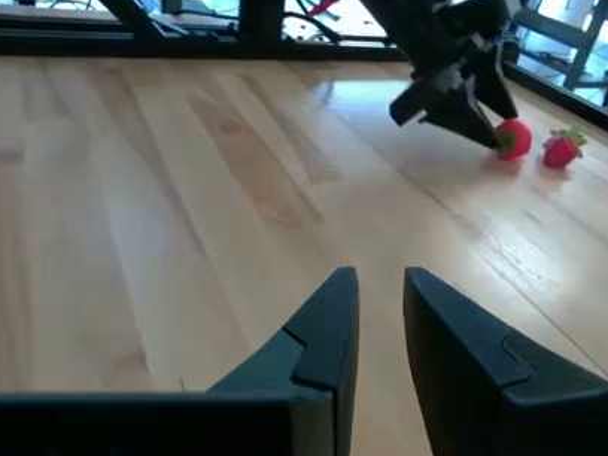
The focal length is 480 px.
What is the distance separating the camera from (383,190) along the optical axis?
383mm

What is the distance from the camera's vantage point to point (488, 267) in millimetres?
318

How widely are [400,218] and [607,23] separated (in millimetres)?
3711

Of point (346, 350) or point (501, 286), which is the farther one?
point (501, 286)

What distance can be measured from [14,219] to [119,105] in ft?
0.595

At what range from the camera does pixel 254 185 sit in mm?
364

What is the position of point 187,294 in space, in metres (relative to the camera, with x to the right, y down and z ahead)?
(-0.061, 0.035, 0.266)

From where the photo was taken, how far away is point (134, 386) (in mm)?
217

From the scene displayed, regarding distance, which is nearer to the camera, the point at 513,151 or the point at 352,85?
the point at 513,151

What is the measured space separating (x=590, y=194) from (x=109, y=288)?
407 millimetres

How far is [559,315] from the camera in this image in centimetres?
28.7

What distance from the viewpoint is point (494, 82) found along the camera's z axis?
464mm

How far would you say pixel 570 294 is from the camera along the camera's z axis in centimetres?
30.5

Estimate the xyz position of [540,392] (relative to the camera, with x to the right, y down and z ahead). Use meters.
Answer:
(0.028, 0.020, 0.057)

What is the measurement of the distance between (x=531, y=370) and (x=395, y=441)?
164 millimetres

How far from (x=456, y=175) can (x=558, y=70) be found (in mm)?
3406

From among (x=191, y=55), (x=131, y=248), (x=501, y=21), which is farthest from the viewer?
(x=191, y=55)

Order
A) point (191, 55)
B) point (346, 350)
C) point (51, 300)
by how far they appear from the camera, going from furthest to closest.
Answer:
point (191, 55)
point (51, 300)
point (346, 350)

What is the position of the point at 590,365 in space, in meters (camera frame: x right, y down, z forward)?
(0.158, 0.076, 0.256)

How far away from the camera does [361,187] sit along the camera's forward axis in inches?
15.07

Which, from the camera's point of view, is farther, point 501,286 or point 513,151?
point 513,151

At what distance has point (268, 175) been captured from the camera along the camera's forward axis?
0.379 meters

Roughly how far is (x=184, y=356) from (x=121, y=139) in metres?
0.225
